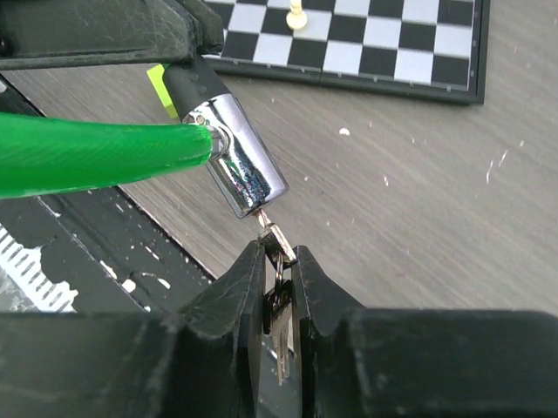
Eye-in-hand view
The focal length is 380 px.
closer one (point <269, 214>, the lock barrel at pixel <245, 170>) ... lock barrel at pixel <245, 170>
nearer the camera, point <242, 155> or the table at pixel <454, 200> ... point <242, 155>
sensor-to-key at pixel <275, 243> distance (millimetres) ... 132
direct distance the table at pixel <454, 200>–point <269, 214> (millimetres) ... 175
